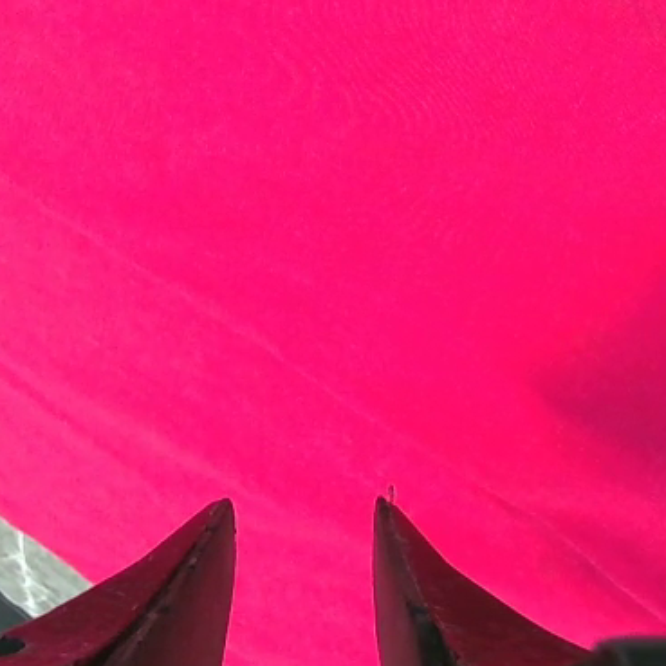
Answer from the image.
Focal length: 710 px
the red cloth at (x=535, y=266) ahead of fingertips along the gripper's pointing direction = 50 millimetres.
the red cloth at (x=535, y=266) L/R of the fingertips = Right.
